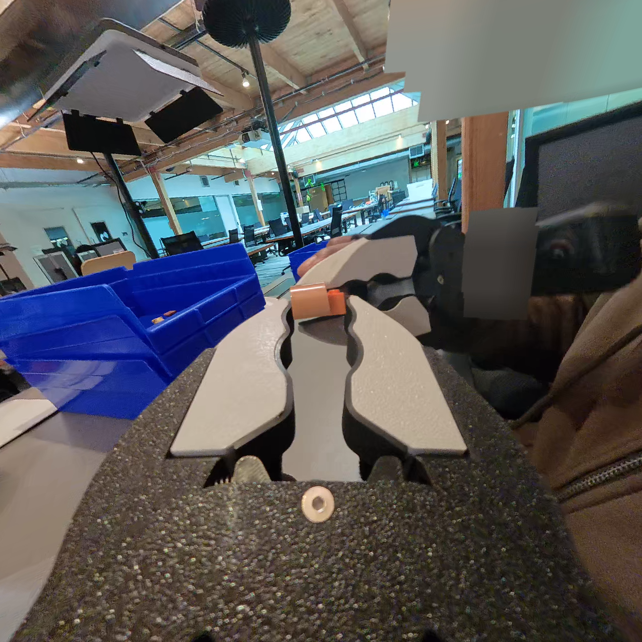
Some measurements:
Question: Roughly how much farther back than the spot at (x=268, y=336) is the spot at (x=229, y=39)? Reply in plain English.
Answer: The spot at (x=229, y=39) sits 47.8 in further back.

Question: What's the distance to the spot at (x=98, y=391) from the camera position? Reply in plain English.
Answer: It's 13.1 in away.

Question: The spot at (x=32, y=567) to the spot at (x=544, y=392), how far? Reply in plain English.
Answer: Close to 18.3 in.

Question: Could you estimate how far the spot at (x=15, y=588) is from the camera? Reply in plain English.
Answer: It's 7.4 in away.

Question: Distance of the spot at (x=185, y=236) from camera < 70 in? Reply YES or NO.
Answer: NO

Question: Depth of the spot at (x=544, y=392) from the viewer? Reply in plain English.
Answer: Roughly 10.9 in.

